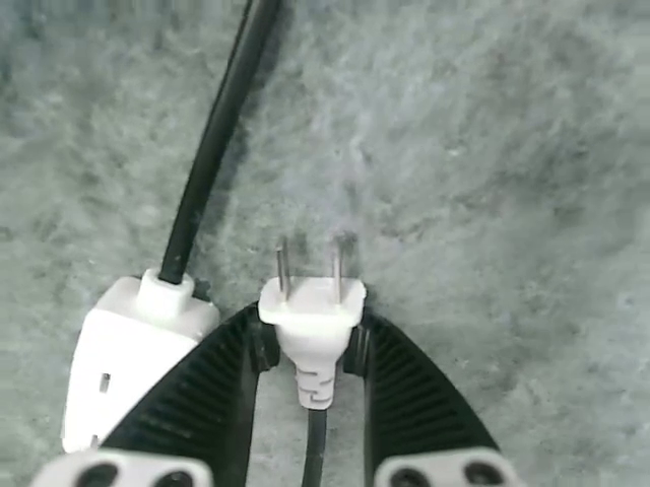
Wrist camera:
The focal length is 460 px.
<question>What distance is the corded socket near x=127, y=355 from the camera at? Report lengths in mm.</question>
<answer>108</answer>
<question>What's the depth to the plug near x=310, y=305? Report lengths in mm.</question>
<answer>106</answer>
<question>Find the distance between pixel x=378, y=201 and the camera. Report lengths in mm.</question>
<answer>105</answer>
